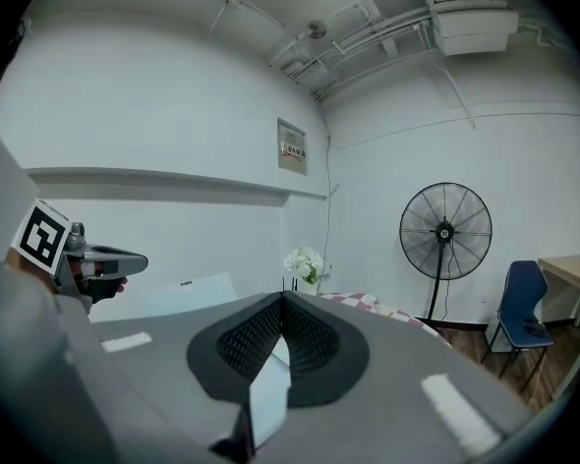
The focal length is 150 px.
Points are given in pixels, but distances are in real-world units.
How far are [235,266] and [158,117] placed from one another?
3.962 ft

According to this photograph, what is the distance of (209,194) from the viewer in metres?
1.006

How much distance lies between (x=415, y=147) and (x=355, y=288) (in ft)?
5.497

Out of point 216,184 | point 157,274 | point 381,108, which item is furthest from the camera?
point 381,108

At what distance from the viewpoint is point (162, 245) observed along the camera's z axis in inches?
31.25

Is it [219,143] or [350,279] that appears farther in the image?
[350,279]

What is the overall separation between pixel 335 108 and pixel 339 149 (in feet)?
2.110

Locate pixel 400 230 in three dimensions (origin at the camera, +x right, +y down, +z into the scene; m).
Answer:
(0.980, 0.003, 1.162)

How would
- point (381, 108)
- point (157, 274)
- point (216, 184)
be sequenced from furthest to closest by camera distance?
1. point (381, 108)
2. point (216, 184)
3. point (157, 274)

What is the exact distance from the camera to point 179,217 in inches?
34.04

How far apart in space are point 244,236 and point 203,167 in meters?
0.629

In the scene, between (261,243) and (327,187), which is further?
(327,187)

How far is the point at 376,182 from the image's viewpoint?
1.449 metres

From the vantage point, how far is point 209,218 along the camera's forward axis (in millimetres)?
1019

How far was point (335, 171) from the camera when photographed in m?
1.767

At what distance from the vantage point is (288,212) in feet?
4.855

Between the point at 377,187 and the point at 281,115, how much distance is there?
49.61 inches

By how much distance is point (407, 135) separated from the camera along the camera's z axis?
1.136 m

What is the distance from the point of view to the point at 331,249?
1.879 m

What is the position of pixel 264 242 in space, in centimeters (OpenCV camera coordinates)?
(-23.3, 9.8, 137.7)

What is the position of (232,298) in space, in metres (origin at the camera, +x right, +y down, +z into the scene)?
(-0.212, 0.251, 0.516)

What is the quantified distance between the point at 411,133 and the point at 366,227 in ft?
3.724

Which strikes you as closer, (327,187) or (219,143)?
(219,143)
